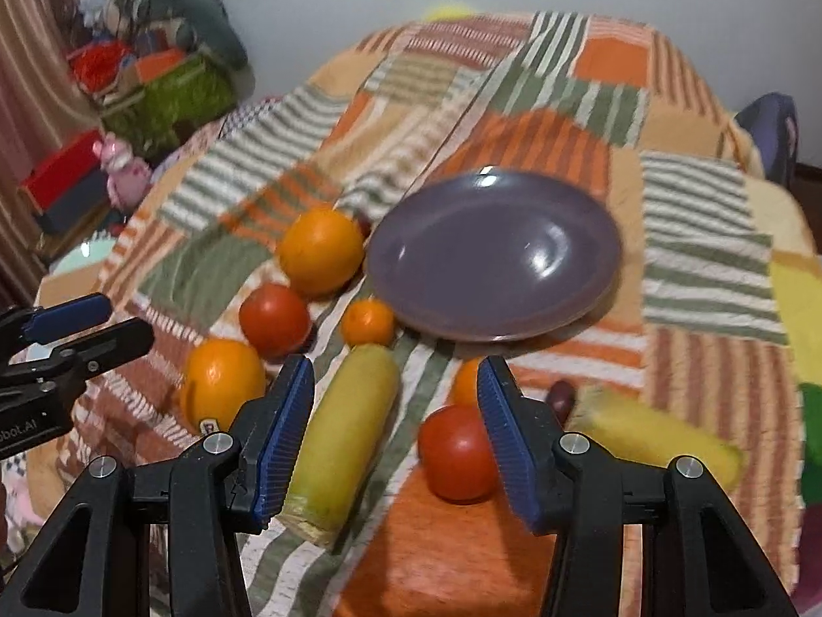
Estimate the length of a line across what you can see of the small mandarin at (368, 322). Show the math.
True size ≈ 3.6 cm
Edge pixels: (338, 324), (395, 322)
Size in the image = √((395 - 338)² + (324 - 322)²) = 57 px
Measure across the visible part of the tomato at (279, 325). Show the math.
True size ≈ 5.0 cm
Edge pixels: (252, 292), (299, 349)
Size in the image = √((299 - 252)² + (349 - 292)²) = 74 px
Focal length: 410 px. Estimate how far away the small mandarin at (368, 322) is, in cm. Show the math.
Depth = focal length × true size / size in the image = 410 × 3.6 / 57 = 25.9 cm
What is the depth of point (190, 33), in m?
1.289
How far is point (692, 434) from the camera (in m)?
0.148
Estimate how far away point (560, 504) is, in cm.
6.2
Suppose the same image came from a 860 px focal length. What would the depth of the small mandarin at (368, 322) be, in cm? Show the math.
Depth = focal length × true size / size in the image = 860 × 3.6 / 57 = 54.3 cm
